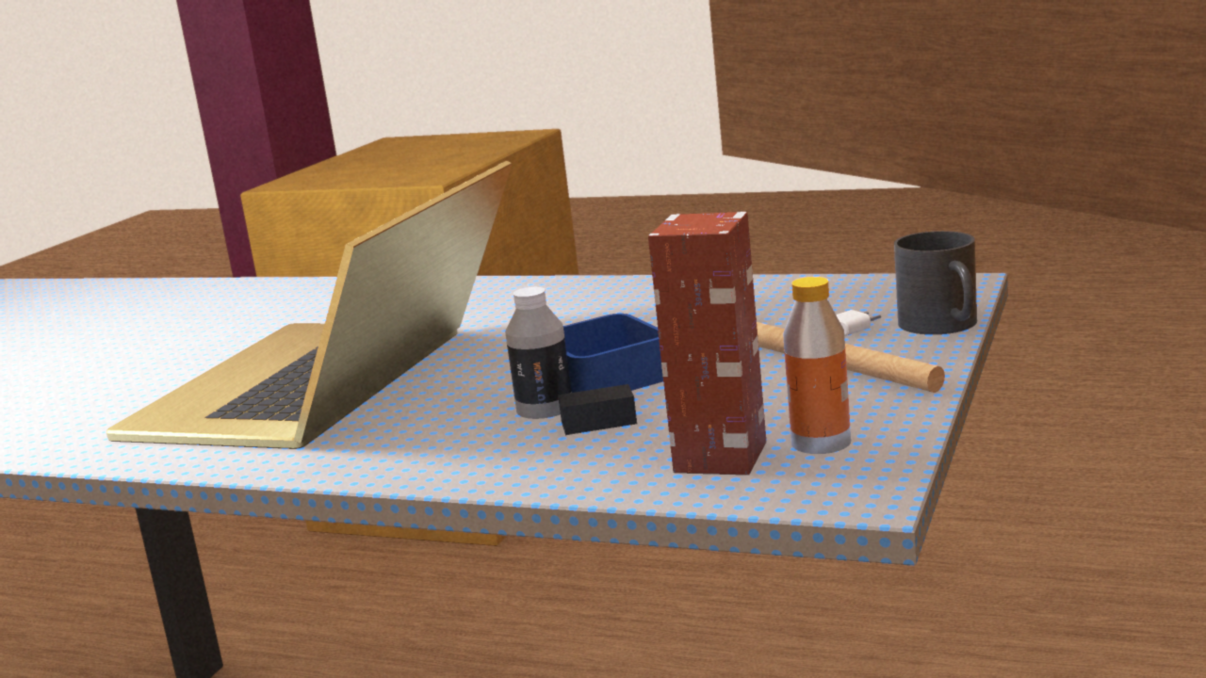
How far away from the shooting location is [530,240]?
3038mm

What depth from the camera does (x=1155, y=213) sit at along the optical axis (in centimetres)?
469.9

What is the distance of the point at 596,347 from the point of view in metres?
1.434

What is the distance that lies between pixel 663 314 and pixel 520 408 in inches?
10.23

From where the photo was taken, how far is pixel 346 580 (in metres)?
2.837

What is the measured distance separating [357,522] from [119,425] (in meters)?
0.348

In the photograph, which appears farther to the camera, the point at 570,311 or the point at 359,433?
the point at 570,311

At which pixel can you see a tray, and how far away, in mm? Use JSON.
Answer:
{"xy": [616, 363], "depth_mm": 1323}

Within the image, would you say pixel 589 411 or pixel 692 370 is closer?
pixel 692 370

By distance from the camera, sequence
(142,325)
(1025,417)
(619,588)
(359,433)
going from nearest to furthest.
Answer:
(359,433) < (142,325) < (619,588) < (1025,417)

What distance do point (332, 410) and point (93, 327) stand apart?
2.098ft

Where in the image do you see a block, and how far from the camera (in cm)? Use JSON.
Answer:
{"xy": [597, 410], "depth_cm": 124.3}

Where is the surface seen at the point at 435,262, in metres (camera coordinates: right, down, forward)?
(-0.173, -0.079, 1.408)

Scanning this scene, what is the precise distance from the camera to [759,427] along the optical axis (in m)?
1.152

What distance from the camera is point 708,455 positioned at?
1.121 meters

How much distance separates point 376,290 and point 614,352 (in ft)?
0.774

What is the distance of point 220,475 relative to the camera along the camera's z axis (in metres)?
1.250

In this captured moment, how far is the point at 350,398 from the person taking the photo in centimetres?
135.6

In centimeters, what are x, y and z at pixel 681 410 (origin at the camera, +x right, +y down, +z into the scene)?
(6.5, 5.8, 111.6)
